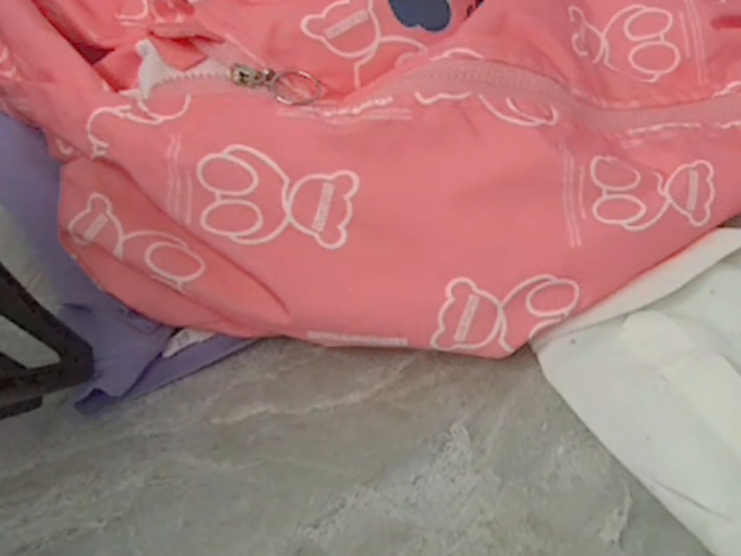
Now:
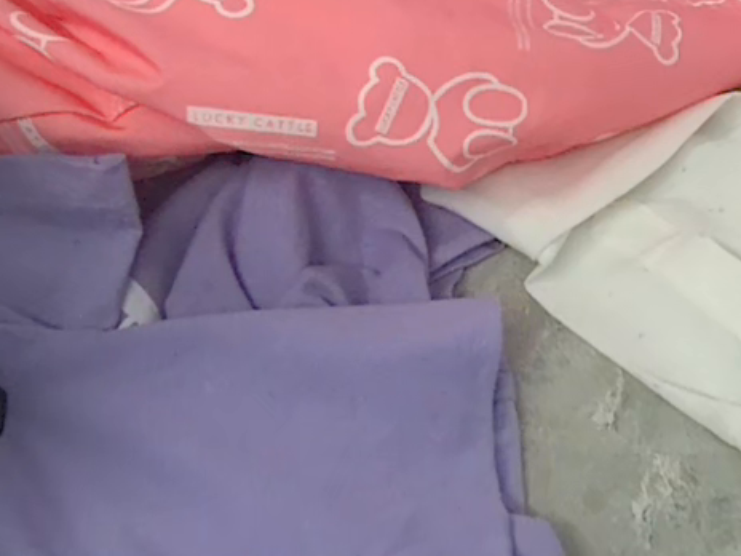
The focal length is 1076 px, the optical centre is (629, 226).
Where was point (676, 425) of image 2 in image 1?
[678, 545]
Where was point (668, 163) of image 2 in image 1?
[695, 282]
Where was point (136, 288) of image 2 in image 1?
moved
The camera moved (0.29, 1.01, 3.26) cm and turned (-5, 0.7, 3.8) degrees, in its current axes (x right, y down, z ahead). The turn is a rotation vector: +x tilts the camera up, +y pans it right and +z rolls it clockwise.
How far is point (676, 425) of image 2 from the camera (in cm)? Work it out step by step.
Same point in image 1: (678, 545)
Lens distortion: small, but non-square pixels can throw off triangulation
Estimated depth ≈ 38.9 cm
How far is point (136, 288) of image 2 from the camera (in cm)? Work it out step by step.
Same point in image 1: it moved, so can't triangulate
Estimated depth ≈ 39.1 cm
